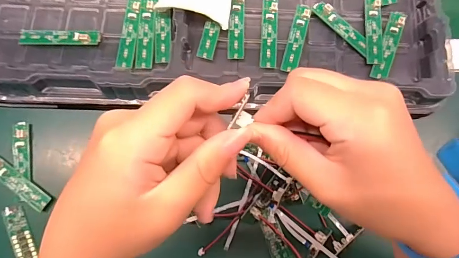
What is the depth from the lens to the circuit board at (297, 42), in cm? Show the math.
Edges: (305, 5), (287, 72)
Physical size across the line of sight ≈ 7.6 cm
Size in the image = √((305 − 287)² + (72 − 5)²) = 69 px
Focal length ≈ 320 px
Depth = focal length × physical size ÷ size in the image = 320 × 7.6 ÷ 69 = 35.2 cm
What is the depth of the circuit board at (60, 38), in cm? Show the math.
Edges: (19, 37), (101, 37)
Physical size across the line of sight ≈ 8.9 cm
Size in the image = 101 − 19 = 82 px
Depth = focal length × physical size ÷ size in the image = 320 × 8.9 ÷ 82 = 34.7 cm
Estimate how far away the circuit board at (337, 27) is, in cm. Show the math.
Edges: (313, 5), (366, 53)
Physical size across the line of sight ≈ 7.9 cm
Size in the image = √((366 − 313)² + (53 − 5)²) = 72 px
Depth = focal length × physical size ÷ size in the image = 320 × 7.9 ÷ 72 = 35.1 cm
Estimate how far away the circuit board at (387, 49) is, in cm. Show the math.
Edges: (399, 12), (377, 79)
Physical size across the line of sight ≈ 7.7 cm
Size in the image = √((399 − 377)² + (79 − 12)²) = 71 px
Depth = focal length × physical size ÷ size in the image = 320 × 7.7 ÷ 71 = 34.7 cm
